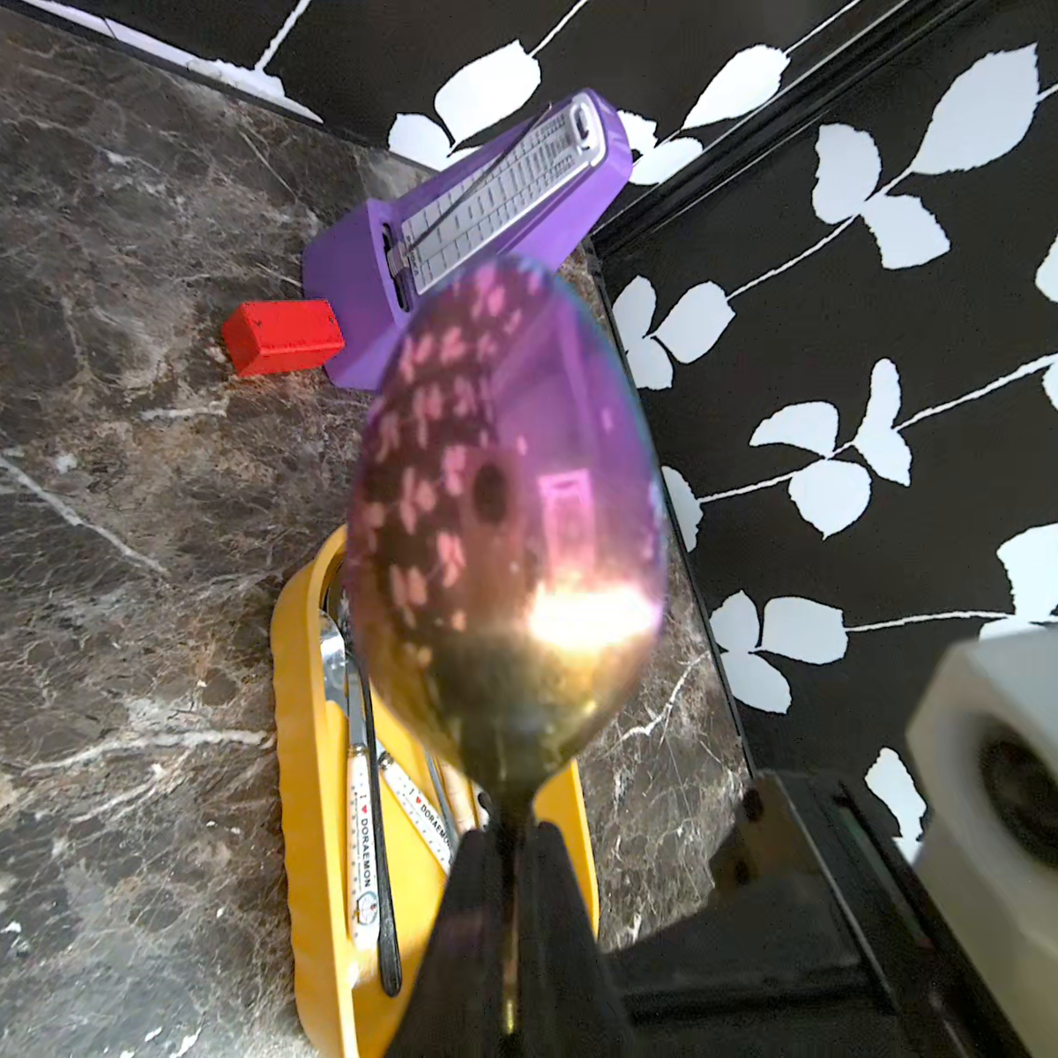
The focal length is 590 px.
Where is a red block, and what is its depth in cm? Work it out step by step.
Pixel: (280, 337)
Edges: (224, 342), (339, 328)
Apparent size = √((339 - 224)² + (342 - 328)²) = 116 px
True size ≈ 6.4 cm
Distance = focal length × true size / apparent size = 590 × 6.4 / 116 = 32.6 cm
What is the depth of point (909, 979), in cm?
11.0
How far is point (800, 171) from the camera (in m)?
0.636
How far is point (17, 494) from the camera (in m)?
0.249
